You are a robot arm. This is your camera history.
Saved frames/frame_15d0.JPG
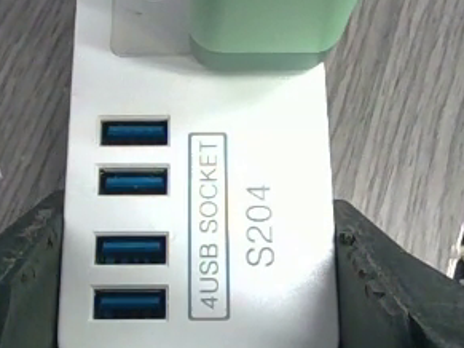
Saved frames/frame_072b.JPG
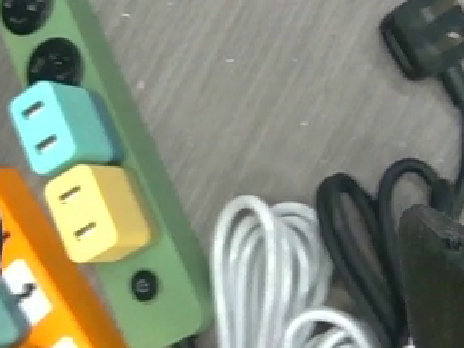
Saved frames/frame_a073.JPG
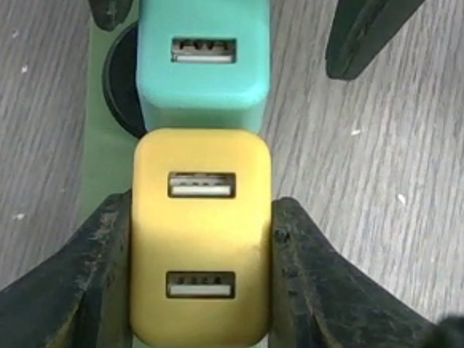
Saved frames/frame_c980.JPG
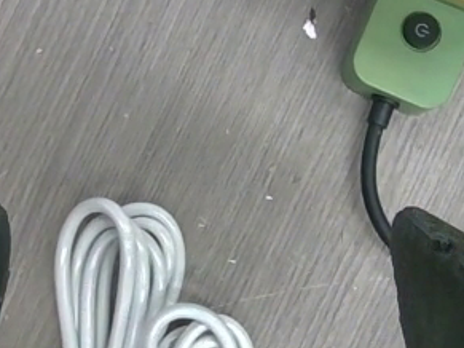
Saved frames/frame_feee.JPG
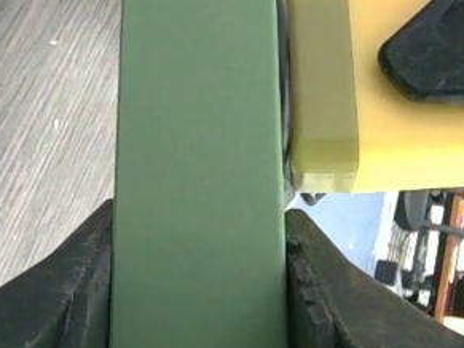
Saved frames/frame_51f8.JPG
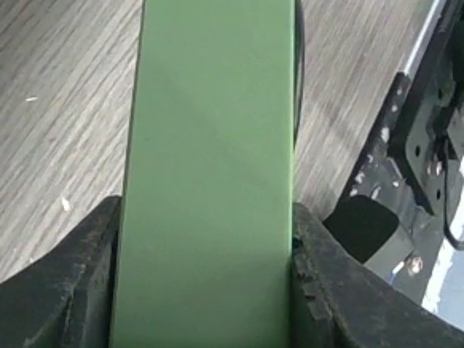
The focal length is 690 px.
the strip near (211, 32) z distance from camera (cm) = 12.3
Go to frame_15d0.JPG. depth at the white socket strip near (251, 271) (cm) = 12.1
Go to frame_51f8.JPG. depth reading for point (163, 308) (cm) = 10.7
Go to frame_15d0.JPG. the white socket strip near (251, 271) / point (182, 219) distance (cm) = 1.5
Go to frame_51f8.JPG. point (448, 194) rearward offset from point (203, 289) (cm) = 30.0
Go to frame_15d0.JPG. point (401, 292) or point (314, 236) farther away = point (314, 236)
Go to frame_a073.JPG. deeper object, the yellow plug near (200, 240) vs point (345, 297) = yellow plug near (200, 240)
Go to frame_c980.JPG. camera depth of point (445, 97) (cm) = 29.8
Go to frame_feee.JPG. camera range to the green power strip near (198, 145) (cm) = 11.7
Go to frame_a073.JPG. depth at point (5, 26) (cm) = 20.9
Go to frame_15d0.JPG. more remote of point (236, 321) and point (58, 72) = point (58, 72)
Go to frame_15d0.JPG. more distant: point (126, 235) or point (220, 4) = point (126, 235)
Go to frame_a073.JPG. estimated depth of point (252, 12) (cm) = 12.9
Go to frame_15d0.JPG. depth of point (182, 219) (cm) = 12.3
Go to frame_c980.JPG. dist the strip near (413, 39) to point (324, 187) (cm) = 8.0
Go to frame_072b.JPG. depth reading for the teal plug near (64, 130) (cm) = 30.6
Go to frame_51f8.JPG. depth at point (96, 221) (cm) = 12.5
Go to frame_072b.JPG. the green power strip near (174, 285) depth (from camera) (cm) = 33.5
